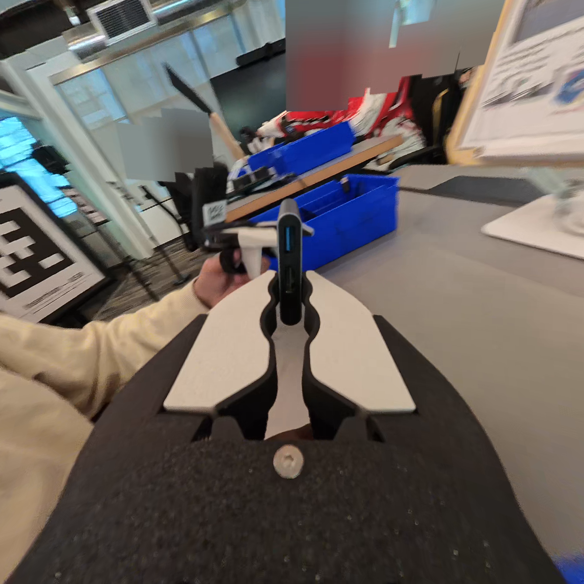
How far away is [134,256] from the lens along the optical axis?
183.94 inches

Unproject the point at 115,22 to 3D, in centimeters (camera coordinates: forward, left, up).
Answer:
(299.0, 215.9, 329.5)

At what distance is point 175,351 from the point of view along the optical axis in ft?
0.26

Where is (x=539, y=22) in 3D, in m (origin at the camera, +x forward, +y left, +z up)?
(0.277, -0.280, 0.305)

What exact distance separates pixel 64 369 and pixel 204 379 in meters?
0.45

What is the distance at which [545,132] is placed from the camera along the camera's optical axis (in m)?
0.27

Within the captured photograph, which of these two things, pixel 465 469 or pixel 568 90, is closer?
pixel 465 469

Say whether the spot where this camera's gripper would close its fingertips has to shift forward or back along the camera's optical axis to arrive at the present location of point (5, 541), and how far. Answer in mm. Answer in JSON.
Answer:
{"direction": "forward", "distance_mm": 85}

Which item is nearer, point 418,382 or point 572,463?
point 418,382

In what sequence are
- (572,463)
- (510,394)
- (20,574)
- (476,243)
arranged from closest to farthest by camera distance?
(20,574), (572,463), (510,394), (476,243)

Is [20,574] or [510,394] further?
[510,394]

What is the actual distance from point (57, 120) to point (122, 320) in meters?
5.14

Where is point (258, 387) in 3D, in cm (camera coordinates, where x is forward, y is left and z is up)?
(6.8, 0.9, -2.7)

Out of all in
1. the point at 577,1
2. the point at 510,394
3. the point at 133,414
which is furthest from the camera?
the point at 577,1

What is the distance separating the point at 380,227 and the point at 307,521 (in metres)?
0.52

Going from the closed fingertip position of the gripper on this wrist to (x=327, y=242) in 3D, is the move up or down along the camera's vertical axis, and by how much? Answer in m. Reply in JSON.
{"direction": "up", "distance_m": 0.087}

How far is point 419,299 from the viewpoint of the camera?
0.34m

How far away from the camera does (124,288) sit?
3.56 metres

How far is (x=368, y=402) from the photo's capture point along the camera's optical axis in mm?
64

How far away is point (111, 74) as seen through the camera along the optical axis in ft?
12.04

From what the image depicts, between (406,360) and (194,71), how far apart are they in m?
5.44

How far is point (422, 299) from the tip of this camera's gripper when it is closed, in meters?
0.26

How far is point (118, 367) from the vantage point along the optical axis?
0.42 meters

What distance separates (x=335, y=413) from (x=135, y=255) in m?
5.50

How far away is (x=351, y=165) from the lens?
850 mm

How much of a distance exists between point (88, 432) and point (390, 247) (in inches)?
22.55

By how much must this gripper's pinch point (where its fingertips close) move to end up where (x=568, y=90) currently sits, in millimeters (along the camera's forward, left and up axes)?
(111, -288, 200)
